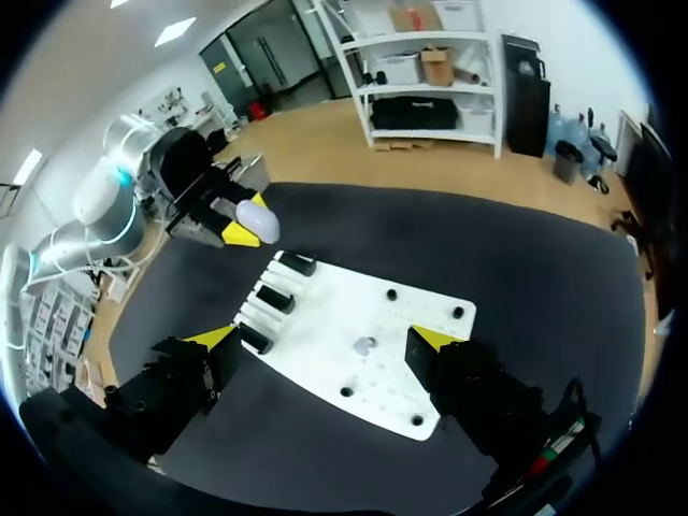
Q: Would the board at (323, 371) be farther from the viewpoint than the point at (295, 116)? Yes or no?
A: no
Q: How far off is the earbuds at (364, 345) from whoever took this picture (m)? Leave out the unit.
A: 0.205
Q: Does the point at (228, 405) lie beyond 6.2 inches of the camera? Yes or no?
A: yes
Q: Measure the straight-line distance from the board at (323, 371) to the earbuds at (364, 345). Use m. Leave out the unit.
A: 0.065
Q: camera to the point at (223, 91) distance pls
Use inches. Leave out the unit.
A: 134.1
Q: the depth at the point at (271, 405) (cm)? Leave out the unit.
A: 22.3
